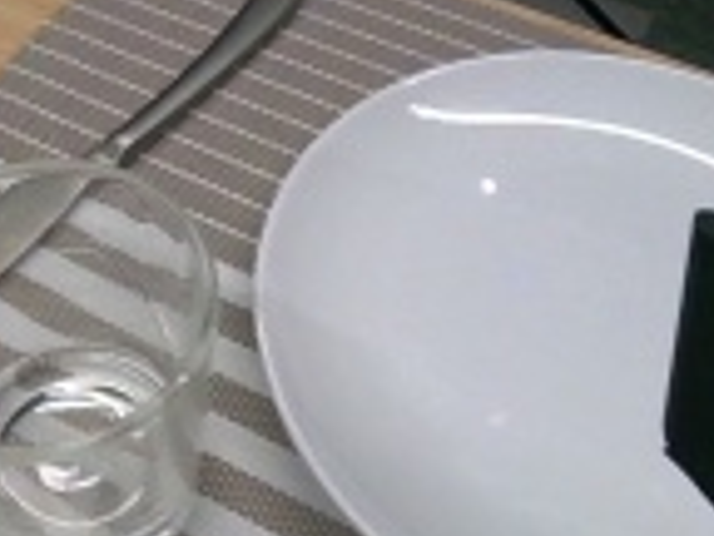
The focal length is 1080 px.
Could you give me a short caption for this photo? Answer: A place setting with a shiny plate, a clear glass and a knife on a striped mat.
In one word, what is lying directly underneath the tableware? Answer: Placemat
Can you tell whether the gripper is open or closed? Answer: No, only a dark shape that may be part of the gripper shows at the right edge, so it's not possible to tell.
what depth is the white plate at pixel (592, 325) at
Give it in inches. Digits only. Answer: 12.9
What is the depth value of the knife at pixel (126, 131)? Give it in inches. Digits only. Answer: 13.6
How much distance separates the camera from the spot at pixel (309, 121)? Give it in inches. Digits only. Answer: 14.4
